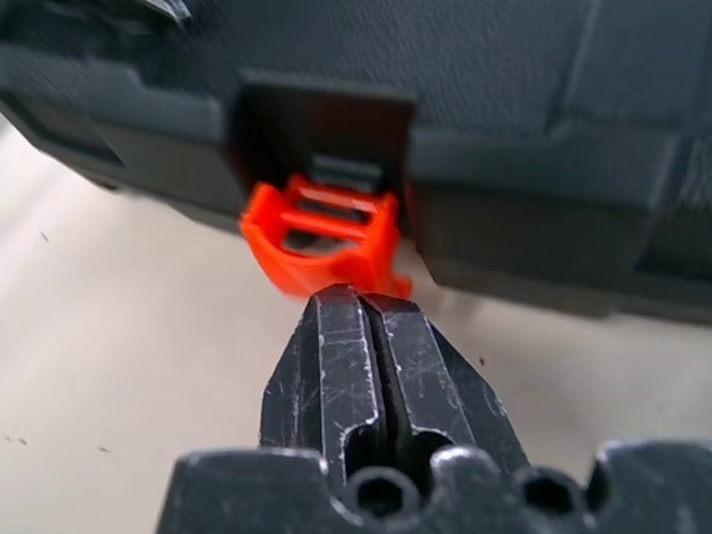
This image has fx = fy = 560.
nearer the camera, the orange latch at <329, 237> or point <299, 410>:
point <299, 410>
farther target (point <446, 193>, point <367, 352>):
point <446, 193>
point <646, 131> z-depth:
8 centimeters
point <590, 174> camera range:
8 centimeters
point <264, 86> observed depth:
10 centimeters
